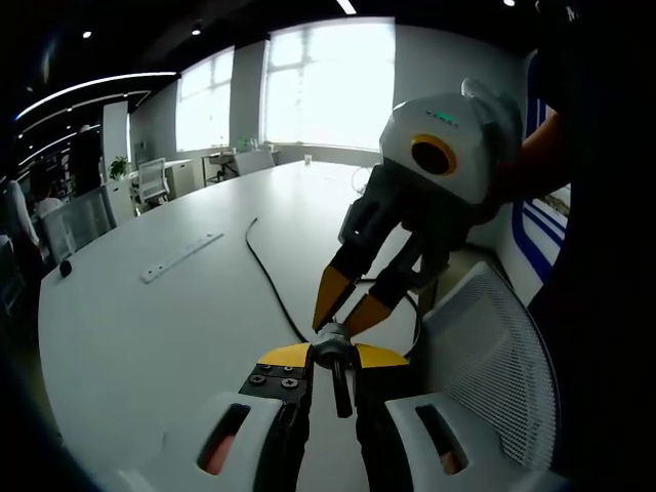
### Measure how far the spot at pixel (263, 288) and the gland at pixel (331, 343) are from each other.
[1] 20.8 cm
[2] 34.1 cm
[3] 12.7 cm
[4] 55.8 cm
[2]

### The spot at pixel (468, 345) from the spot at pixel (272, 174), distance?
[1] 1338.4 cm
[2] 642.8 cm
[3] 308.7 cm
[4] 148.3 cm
[4]

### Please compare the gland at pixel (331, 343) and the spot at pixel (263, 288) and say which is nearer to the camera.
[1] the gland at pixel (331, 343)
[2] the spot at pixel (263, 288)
[1]

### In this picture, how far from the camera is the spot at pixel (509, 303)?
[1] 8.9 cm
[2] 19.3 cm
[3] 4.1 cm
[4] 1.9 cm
[2]

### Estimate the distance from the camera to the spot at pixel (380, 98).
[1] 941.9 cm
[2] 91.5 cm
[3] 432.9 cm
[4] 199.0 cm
[4]

